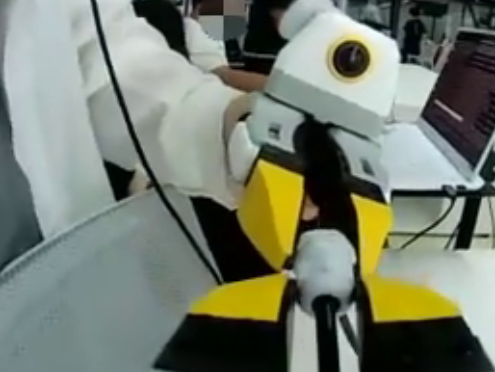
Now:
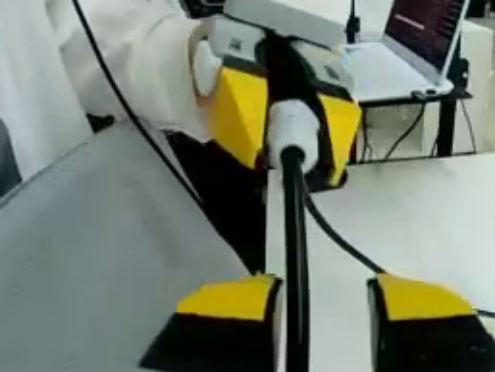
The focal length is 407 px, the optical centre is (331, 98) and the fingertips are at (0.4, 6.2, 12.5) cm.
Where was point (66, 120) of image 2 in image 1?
[89, 177]
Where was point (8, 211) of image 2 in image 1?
[25, 270]
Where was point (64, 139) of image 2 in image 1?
[86, 197]
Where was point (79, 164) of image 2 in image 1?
[103, 228]
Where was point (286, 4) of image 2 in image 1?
[329, 91]
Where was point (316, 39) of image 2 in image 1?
[355, 128]
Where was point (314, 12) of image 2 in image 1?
[357, 102]
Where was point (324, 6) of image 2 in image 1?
[367, 97]
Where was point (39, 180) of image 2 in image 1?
[62, 241]
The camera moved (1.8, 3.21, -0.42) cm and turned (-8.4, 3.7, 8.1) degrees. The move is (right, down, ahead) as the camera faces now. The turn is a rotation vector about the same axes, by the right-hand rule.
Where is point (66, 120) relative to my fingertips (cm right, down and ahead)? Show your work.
Match in image 1: (89, 177)
Lens distortion: too large to triangulate
Estimated depth ≈ 27.8 cm
Right of the camera ≈ -21.4 cm
Down from the camera ≈ 1.7 cm
From the fingertips = (right, down, depth) − fingertips = (-21.4, 1.7, 27.8) − (0.4, 6.2, 12.5) = (-21.8, -4.5, 15.3) cm
Would the fingertips close on that exact spot? no
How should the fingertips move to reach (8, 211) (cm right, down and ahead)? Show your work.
Match in image 1: (25, 270)
Lens distortion: too large to triangulate
Estimated depth ≈ 17.7 cm
Right of the camera ≈ -19.0 cm
Down from the camera ≈ 6.6 cm
From the fingertips = (right, down, depth) − fingertips = (-19.0, 6.6, 17.7) − (0.4, 6.2, 12.5) = (-19.4, 0.4, 5.2) cm
Would the fingertips close on that exact spot? no
